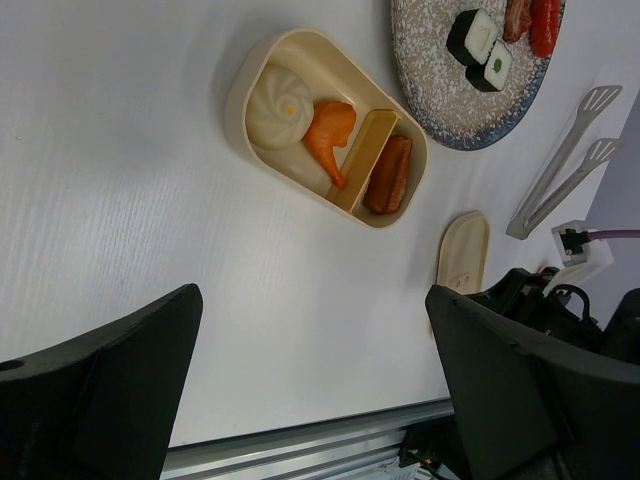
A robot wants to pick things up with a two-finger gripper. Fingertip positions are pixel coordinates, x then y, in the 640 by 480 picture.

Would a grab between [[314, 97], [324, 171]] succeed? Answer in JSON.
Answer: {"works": false, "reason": "too_narrow"}

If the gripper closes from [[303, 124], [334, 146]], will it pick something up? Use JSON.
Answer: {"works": false, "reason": "too_narrow"}

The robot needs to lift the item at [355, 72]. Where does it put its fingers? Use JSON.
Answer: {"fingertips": [[289, 120], [346, 149]]}

